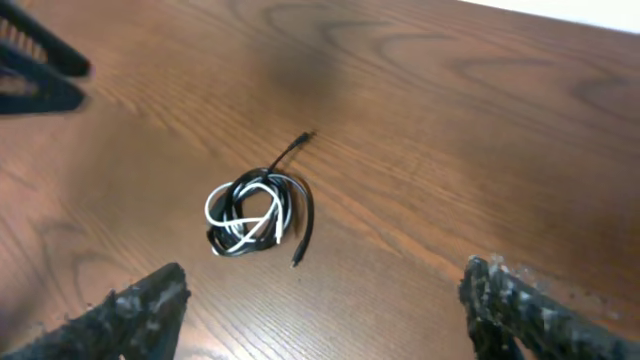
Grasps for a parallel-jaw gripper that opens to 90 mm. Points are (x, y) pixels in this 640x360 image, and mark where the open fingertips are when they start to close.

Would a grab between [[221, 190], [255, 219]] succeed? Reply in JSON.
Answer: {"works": false, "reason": "finger_hits_object"}

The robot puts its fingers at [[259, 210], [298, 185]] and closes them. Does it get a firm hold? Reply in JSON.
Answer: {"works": true}

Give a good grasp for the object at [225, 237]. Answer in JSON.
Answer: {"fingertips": [[249, 213], [280, 251]]}

